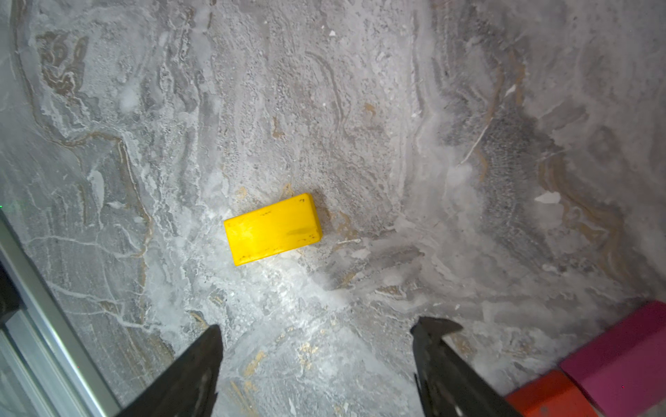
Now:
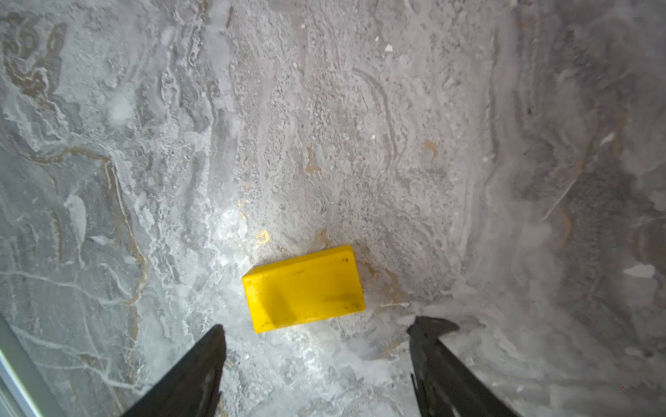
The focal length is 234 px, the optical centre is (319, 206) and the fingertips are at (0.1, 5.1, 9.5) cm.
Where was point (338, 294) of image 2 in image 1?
[298, 229]
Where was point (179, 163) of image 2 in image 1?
[174, 138]
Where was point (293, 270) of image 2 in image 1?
[262, 212]
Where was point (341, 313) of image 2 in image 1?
[301, 245]
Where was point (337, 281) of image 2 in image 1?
[296, 218]
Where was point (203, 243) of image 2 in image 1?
[194, 201]
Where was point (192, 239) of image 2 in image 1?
[186, 198]
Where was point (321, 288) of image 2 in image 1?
[284, 224]
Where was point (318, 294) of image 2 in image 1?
[282, 229]
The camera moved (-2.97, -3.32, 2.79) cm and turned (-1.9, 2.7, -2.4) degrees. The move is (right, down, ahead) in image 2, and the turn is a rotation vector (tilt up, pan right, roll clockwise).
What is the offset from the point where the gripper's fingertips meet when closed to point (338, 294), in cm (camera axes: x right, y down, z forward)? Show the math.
In image 1: (298, 229)
Lens distortion: small
With the camera's turn undone = (298, 229) rotated by (1.9, -2.7, 2.4) degrees = (286, 220)
Disparity in y = 220 - 294 = -74 px
Pixels from centre = 220 - 206 = 14 px
Depth = (focal length · move down - pixels from centre · move ahead) / disparity = (234 · (-3.32) - 14 · 2.79) / (-74) = (-776.88 - 39.06) / (-74) = -815.94 / (-74) = 11.0 cm
Right of the camera ≈ 0.9 cm
Down from the camera ≈ 3.9 cm
Offset = (right, down, depth) - fingertips = (0.9, 3.9, 11.0) - (0.1, 5.1, 9.5) = (0.8, -1.2, 1.5) cm
Between the fingers? no
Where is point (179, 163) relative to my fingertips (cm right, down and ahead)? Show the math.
In image 1: (174, 138)
Lens distortion: small
With the camera's turn undone = (174, 138) rotated by (1.9, -2.7, 2.4) degrees = (160, 121)
Disparity in y = 121 - 163 = -42 px
Pixels from centre = 121 - 206 = -85 px
Depth = (focal length · move down - pixels from centre · move ahead) / disparity = (234 · (-3.32) - (-85) · 2.79) / (-42) = (-776.88 - (-237.15)) / (-42) = -539.73 / (-42) = 12.9 cm
Right of the camera ≈ -7.8 cm
Down from the camera ≈ -2.2 cm
Offset = (right, down, depth) - fingertips = (-7.8, -2.2, 12.9) - (0.1, 5.1, 9.5) = (-7.9, -7.3, 3.4) cm
Between the fingers? no
